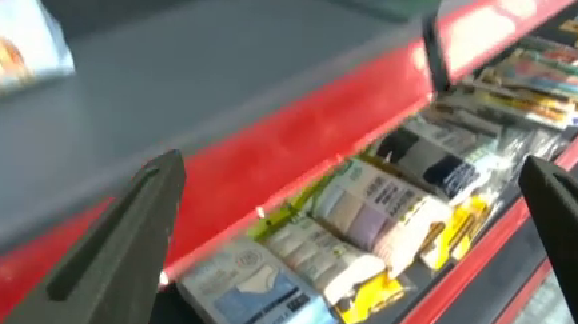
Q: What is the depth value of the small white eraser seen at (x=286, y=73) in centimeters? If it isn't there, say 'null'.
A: null
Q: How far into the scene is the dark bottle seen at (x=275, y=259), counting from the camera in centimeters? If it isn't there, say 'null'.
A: null
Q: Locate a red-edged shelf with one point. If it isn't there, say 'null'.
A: (x=295, y=115)
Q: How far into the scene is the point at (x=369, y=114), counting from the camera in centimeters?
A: 25.0cm
